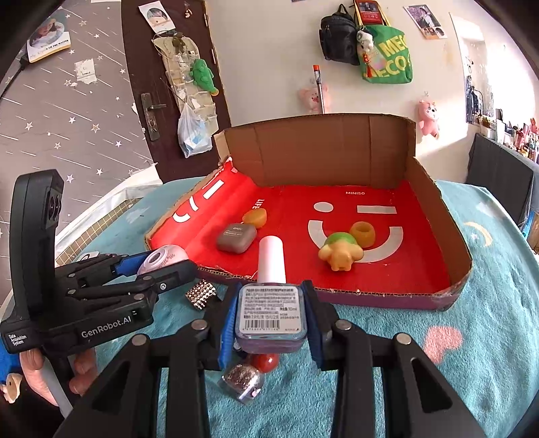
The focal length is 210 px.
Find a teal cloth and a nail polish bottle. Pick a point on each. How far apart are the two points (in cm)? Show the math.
Teal cloth: pixel (289, 400), depth ~ 12.4 cm
Nail polish bottle: pixel (270, 314), depth ~ 9.4 cm
Offset in the image plane ~ 9.5 cm
Depth offset = 12.4 - 9.4 = 3.0 cm
Straight-line distance = sqrt(offset in the image plane**2 + depth offset**2) = sqrt(9.5**2 + 3.0**2) = 10.0 cm
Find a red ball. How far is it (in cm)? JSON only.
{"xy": [264, 362], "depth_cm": 14.0}
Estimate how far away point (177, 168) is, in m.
1.001
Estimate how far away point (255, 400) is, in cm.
12.8
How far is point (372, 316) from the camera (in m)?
0.169
